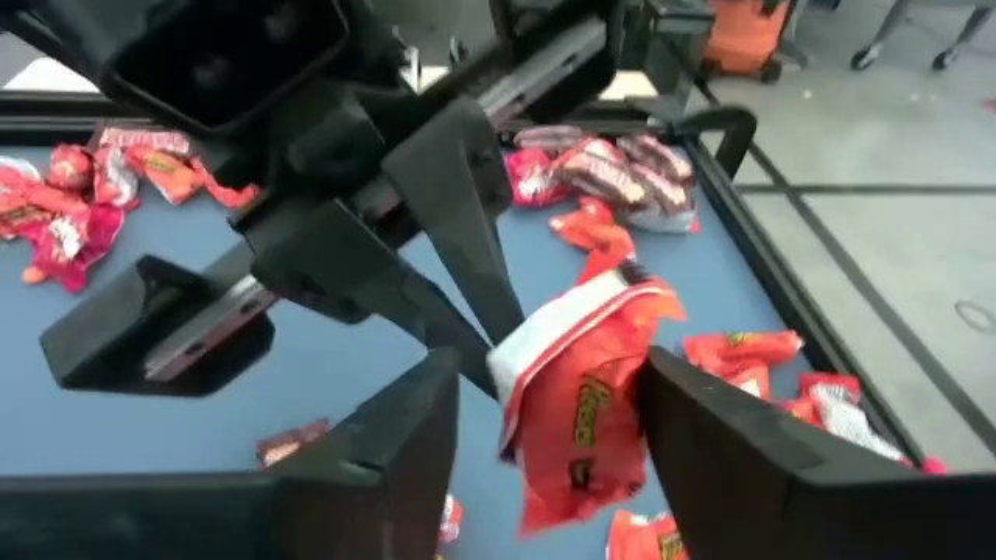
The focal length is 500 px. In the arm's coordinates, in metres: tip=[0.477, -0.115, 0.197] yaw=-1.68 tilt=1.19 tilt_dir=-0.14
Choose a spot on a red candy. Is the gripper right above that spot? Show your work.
Red candy: pixel (584, 391)
Going straight down, the gripper lands at: (549, 368)
Offset right in the picture ≈ 0.004 m
Offset up in the picture ≈ -0.013 m
Picture right, in the arm's axes = (cos(yaw), sin(yaw)) = (cos(-1.68), sin(-1.68)) = (-0.109, -0.994)
Picture up, in the arm's axes = (-sin(yaw), cos(yaw)) = (0.994, -0.109)
Move = offset right × picture right + offset up × picture up = 0.004 × (-0.109, -0.994) + (-0.013) × (0.994, -0.109) = (-0.013, -0.003) m
New position = tip + move = (0.477, -0.115) + (-0.013, -0.003) = (0.464, -0.118) m
Distance to move = √((-0.013)² + (-0.003)²) = 0.013 m
Lined up (within 0.02 m)? 0.013 < 0.02, so yes
